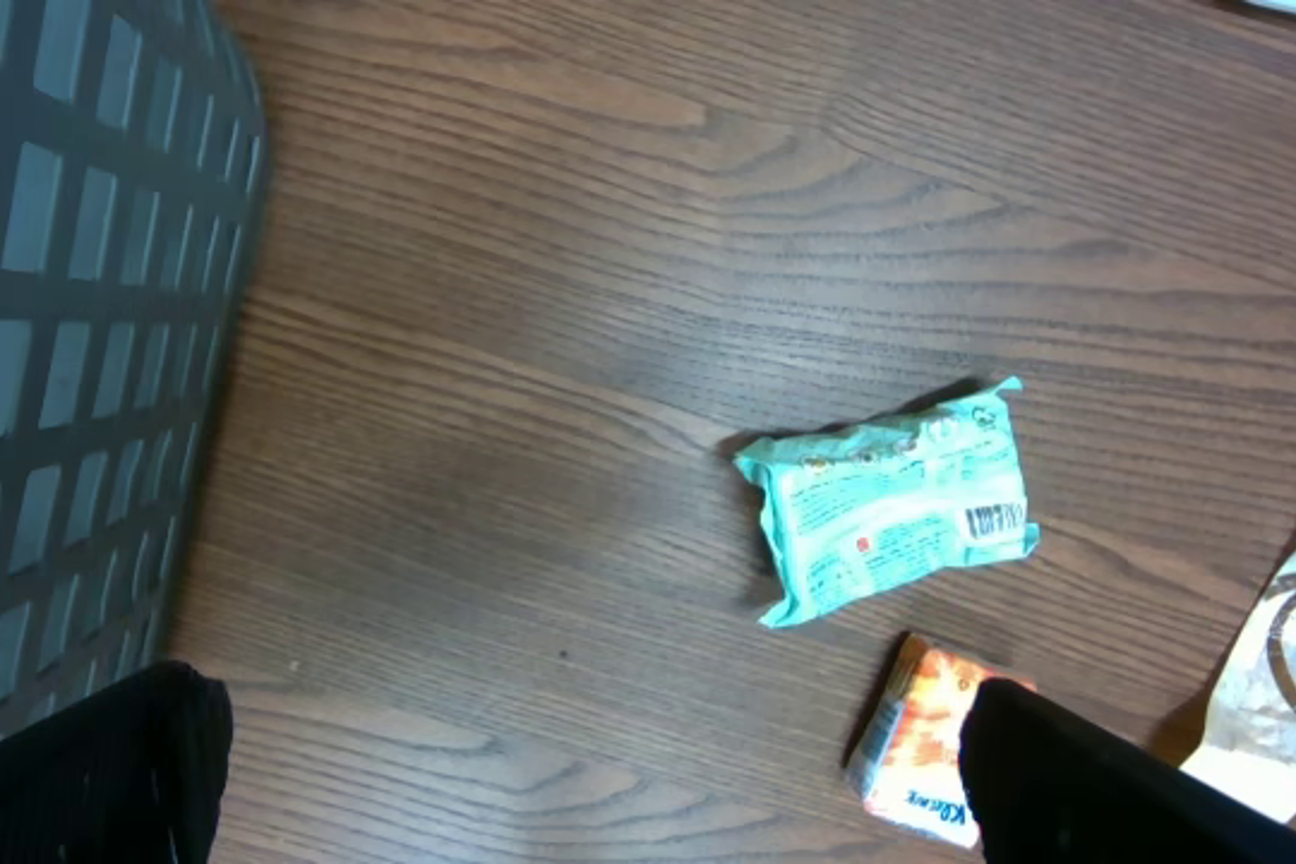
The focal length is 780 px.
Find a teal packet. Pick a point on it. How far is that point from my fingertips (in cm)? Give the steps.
Where the fingertips would meet: pixel (586, 710), depth: about 9.5 cm
Teal packet: pixel (896, 495), depth: about 31.1 cm
Forward = object depth - fingertip depth = 31.1 - 9.5 = 21.6 cm
Right of the fingertips: about 12.2 cm
Down from the fingertips: about -0.9 cm
Total distance = sqrt(forward^2 + right^2 + down^2) = sqrt(21.6^2 + 12.2^2 + (-0.9)^2) = 24.8 cm
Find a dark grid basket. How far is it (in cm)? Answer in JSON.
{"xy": [44, 135], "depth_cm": 15.7}
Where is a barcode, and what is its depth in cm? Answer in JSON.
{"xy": [992, 519], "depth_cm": 31.9}
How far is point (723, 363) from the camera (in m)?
0.330
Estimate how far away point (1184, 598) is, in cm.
34.6
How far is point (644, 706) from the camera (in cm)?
34.5
